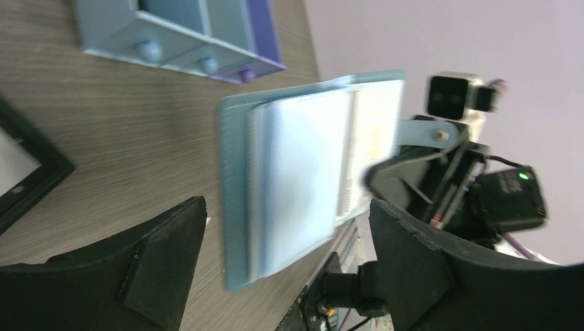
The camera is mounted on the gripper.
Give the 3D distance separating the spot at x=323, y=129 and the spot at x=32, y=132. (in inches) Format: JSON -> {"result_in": 7.1}
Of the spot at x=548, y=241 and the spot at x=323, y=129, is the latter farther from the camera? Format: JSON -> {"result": false}
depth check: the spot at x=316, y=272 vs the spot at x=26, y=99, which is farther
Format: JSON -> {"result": "spot at x=316, y=272"}
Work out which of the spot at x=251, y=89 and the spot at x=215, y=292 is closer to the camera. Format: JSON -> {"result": "spot at x=215, y=292"}
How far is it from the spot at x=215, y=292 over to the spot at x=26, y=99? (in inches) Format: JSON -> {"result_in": 9.6}
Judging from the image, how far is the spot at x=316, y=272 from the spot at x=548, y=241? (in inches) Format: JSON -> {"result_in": 21.6}
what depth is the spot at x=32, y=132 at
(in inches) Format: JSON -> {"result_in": 7.2}
